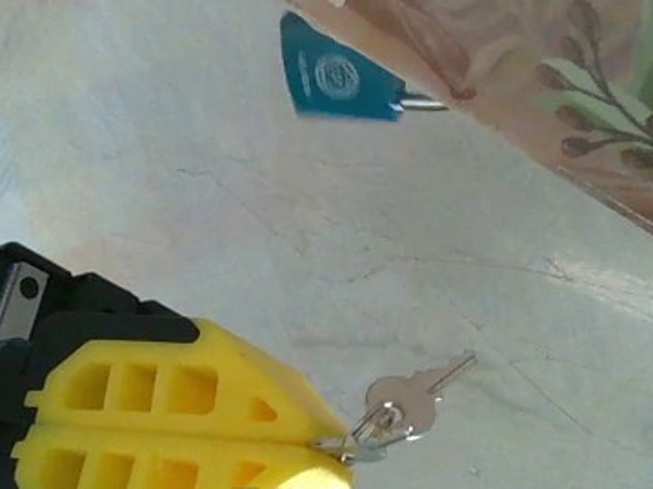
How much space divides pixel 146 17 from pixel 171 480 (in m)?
0.23

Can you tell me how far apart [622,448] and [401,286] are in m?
0.09

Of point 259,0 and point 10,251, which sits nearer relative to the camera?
point 10,251

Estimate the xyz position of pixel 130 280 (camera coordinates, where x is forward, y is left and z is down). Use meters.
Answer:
(0.420, 0.118, 0.022)

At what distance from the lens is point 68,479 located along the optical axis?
0.453 ft

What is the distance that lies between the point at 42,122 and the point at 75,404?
329mm

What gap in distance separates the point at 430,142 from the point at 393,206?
30mm

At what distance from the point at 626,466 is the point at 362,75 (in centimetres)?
14.4

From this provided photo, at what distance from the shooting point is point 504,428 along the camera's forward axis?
0.25 metres

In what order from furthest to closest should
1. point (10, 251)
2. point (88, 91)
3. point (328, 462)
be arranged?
point (88, 91) → point (10, 251) → point (328, 462)

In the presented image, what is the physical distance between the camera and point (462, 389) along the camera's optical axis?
256mm

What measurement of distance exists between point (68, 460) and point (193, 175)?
8.06 inches

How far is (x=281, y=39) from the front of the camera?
25.5 centimetres

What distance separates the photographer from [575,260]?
206 mm

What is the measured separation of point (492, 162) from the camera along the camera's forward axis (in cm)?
21.3

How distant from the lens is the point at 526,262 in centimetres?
21.8

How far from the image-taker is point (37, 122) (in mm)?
433

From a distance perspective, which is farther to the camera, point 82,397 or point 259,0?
point 259,0

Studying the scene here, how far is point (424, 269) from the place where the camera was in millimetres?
248

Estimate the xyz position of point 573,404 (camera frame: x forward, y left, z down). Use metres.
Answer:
(0.224, -0.075, 0.049)

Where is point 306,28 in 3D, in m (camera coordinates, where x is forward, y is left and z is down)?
(0.245, 0.007, -0.074)

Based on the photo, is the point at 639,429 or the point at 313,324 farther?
the point at 313,324

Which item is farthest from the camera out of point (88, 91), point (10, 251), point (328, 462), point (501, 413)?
point (88, 91)
